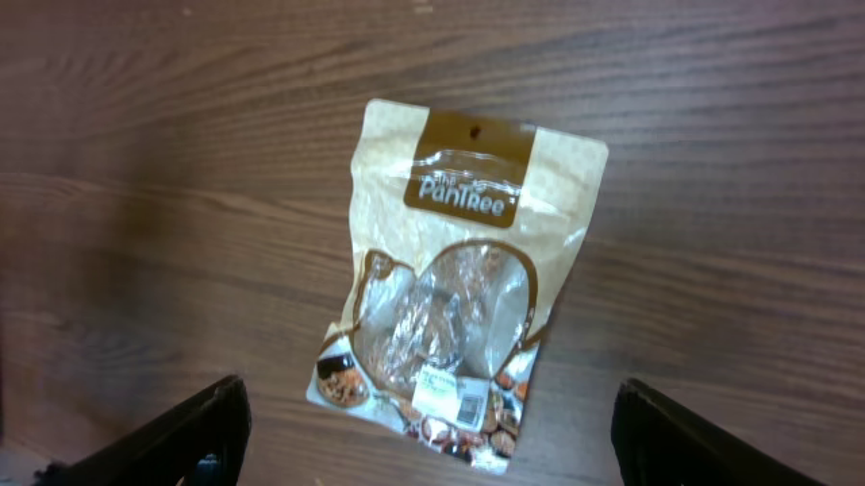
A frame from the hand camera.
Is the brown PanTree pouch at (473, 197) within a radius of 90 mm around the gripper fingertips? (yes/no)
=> No
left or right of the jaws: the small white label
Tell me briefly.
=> Going by the photo, right.
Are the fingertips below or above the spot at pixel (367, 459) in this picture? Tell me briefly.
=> In the picture, the fingertips are above the spot at pixel (367, 459).
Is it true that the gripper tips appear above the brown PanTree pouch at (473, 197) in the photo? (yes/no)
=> No.
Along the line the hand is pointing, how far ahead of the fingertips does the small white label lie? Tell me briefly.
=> 150 mm along the approach axis.
